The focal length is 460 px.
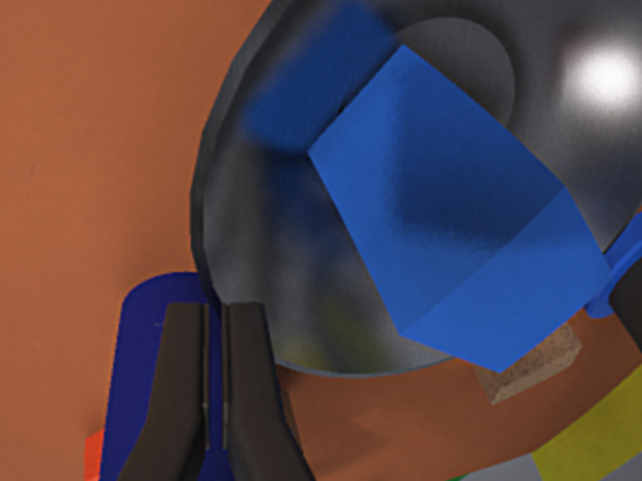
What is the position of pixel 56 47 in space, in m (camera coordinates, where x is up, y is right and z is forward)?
(0.052, -0.069, 0.102)

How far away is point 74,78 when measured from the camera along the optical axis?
0.360 ft

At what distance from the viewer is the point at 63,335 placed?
0.180 meters

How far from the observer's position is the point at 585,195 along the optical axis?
17.3 cm

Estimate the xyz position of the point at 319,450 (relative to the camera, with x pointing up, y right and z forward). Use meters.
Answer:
(-0.174, 0.005, 0.361)

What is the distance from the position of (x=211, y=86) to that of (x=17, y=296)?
118 millimetres

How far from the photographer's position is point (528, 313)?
0.113 metres

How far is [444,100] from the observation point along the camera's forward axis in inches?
4.39

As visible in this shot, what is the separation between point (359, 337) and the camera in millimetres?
175

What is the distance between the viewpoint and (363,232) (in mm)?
116

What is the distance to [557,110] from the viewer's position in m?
0.162
